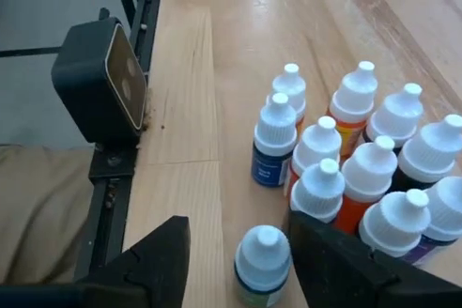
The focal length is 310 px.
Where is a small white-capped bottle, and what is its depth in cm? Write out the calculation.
Pixel: (458, 203)
Edges: (425, 191), (459, 237)
Span in the image = √((459 - 425)² + (237 - 191)²) = 57 px
Physical span ≈ 1.8 cm
Distance = focal length · physical span / span in the image = 310 · 1.8 / 57 = 9.8 cm
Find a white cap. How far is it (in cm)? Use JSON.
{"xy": [395, 220], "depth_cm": 9.2}
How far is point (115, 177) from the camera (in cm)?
16.1
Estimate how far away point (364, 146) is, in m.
0.106
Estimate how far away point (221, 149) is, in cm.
16.5
